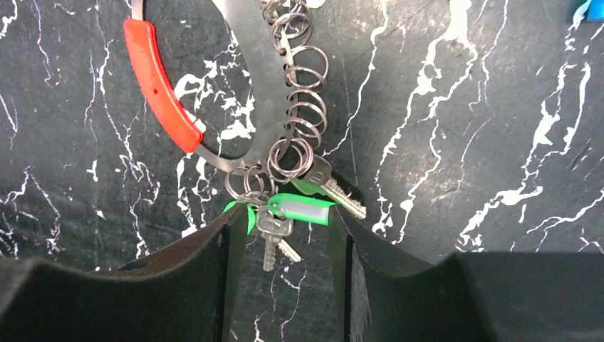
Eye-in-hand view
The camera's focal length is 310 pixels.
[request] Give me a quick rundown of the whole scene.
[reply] A black two-finger gripper is over a dark surface with white marble veining, right by a bunch of keys with some green parts. The keys sit by a string of metal rings that runs up alongside a curved grey metal piece, with a red grip to its left. A bit of something blue shows at the top right edge.
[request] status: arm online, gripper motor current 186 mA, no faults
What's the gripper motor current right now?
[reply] The gripper motor current is 186 mA.
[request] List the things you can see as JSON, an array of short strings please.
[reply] ["keys", "metal rings", "curved grey metal piece", "red handle grip", "green key tag", "blue object at the top right edge", "black gripper fingers", "dark marbled surface"]
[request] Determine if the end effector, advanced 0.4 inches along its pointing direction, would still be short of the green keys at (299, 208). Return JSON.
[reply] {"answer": true}
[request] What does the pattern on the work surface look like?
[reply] It's a dark, marble-like surface with jagged white veins running across it.
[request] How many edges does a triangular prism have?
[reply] 9 edges
